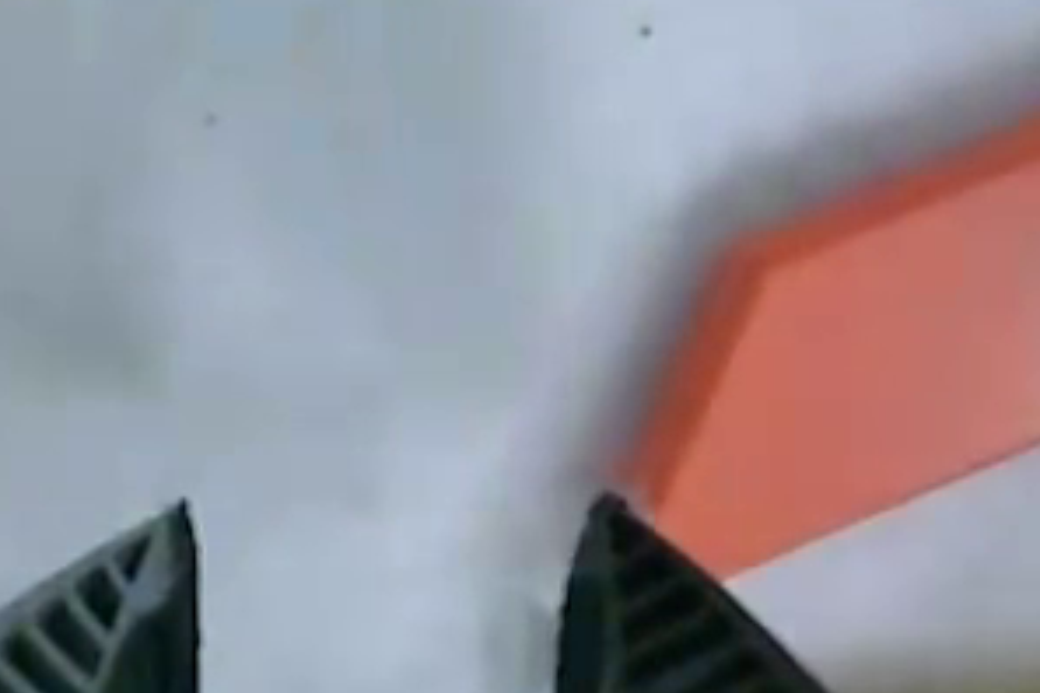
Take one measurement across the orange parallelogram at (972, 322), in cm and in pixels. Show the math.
True size ≈ 2.6 cm
Endpoints: (907, 170), (1027, 450)
Size in pixels = √((1027 − 907)² + (450 − 170)²) = 305 px
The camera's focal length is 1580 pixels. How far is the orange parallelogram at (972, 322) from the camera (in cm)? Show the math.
Distance from the camera = focal length × true size / size in pixels = 1580 × 2.6 / 305 = 13.5 cm
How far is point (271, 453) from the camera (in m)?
0.141
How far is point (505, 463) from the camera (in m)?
0.143
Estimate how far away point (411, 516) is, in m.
0.143
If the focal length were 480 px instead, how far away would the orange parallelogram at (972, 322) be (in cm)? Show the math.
Distance from the camera = focal length × true size / size in pixels = 480 × 2.6 / 305 = 4.1 cm
